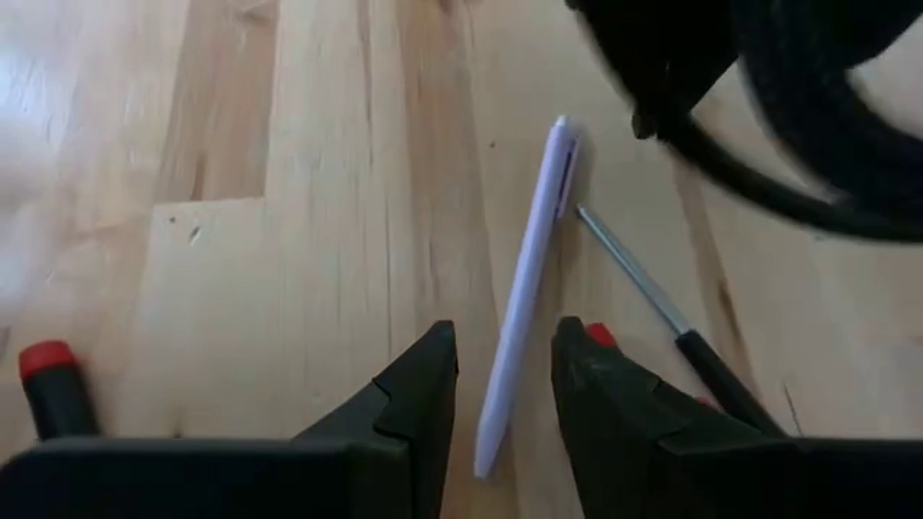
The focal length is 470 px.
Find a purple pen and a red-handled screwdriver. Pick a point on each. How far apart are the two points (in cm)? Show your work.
Purple pen: at (527, 290), depth ≈ 17.0 cm
Red-handled screwdriver: at (701, 355), depth ≈ 16.0 cm
Difference in the image plane ≈ 6.3 cm
Depth difference = 17.0 − 16.0 = 1.0 cm
Total distance = √(difference in the image plane² + depth difference²) = √(6.3² + 1.0²) = 6.4 cm
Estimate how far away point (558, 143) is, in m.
0.19
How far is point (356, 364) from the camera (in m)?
0.16
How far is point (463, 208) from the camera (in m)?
0.18
